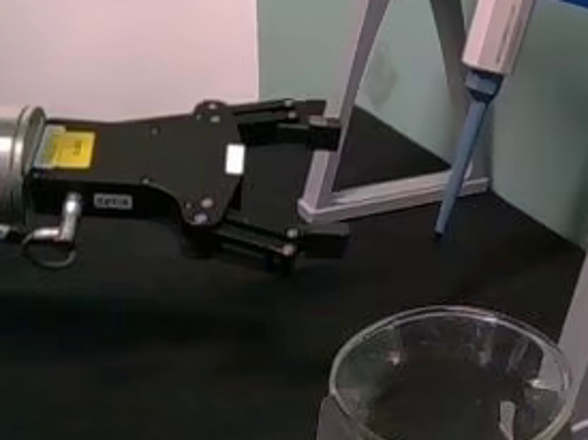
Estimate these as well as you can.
**Along the viewing direction, how far away is the point at <424, 338>? Answer in a sentence.**
It's 7.0 in away.

**camera distance: the point at <84, 69> less than the flask @ <452, 394>? Yes or no?**
No.

**How far is the point at <135, 58> from where the picture was taken? Answer in a sentence.**
The point at <135, 58> sits about 45.4 in away.

**What depth would a depth sensor at the camera report for the point at <460, 169>? Answer in a sentence.**
The camera is 18.6 in from the point at <460, 169>.

**Range to the point at <65, 50>? Tell me briefly.**
About 44.2 in from the camera.

**Need depth of the point at <9, 120> from the camera. Tell me briefly.**
Depth: 15.9 in.

**Please report the distance between the lens and the point at <494, 225>. Tell me briefly.**
About 25.3 in.

